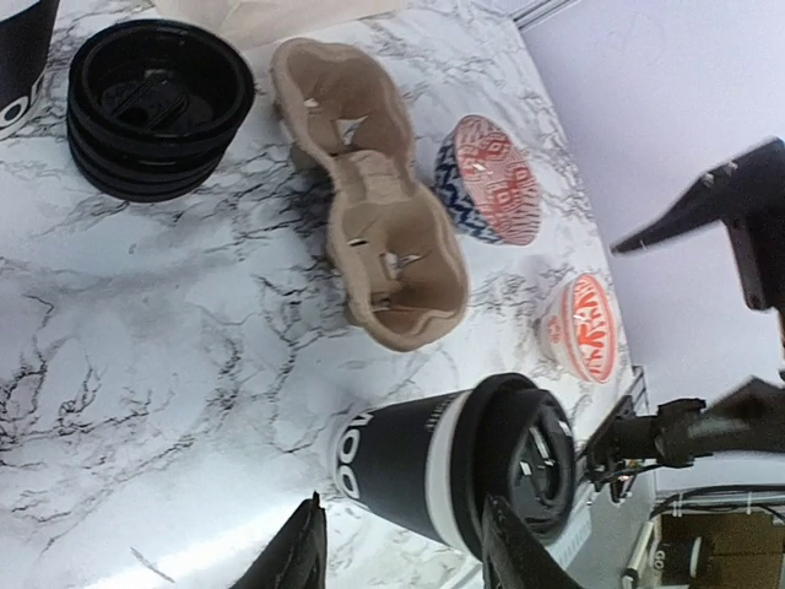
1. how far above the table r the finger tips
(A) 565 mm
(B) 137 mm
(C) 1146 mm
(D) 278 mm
(B)
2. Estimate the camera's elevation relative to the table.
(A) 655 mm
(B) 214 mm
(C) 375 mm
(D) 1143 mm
(B)
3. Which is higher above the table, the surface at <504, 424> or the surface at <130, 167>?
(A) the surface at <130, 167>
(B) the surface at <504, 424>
(B)
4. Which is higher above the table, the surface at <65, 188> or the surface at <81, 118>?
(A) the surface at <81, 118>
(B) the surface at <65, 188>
(A)
